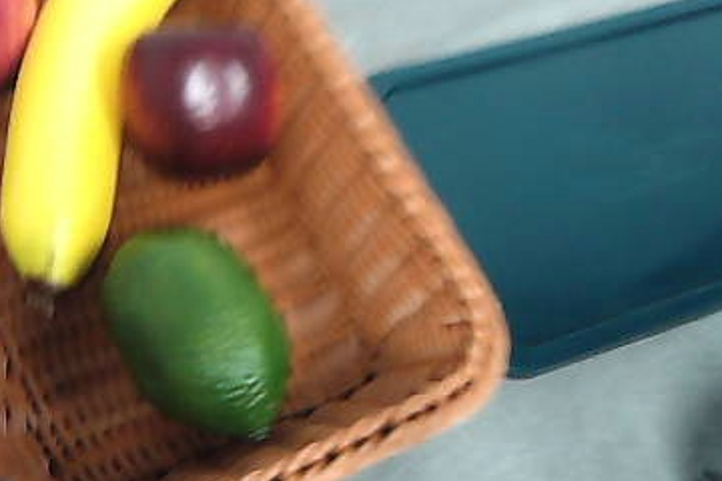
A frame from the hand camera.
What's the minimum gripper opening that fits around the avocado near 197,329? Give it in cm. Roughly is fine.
roughly 5 centimeters
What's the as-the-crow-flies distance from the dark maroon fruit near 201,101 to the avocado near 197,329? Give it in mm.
roughly 91 millimeters
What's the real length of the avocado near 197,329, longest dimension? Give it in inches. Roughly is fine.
roughly 3 inches
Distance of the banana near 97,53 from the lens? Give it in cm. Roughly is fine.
roughly 36 centimeters
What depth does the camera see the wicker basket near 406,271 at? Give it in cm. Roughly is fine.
roughly 35 centimeters
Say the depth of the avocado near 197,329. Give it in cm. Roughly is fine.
roughly 31 centimeters
